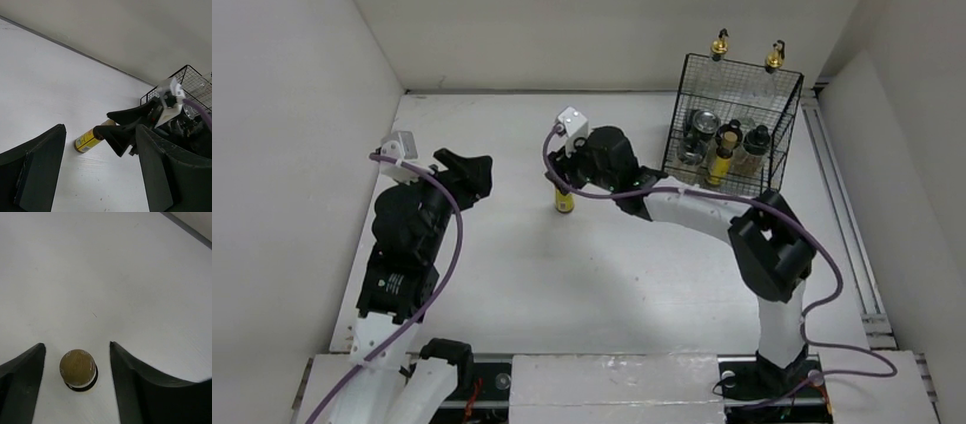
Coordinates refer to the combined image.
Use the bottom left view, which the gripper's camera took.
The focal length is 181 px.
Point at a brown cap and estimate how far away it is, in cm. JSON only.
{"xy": [78, 367], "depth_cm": 13.1}
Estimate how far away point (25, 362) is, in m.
0.10
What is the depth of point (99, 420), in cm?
25.3
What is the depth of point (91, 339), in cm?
29.5
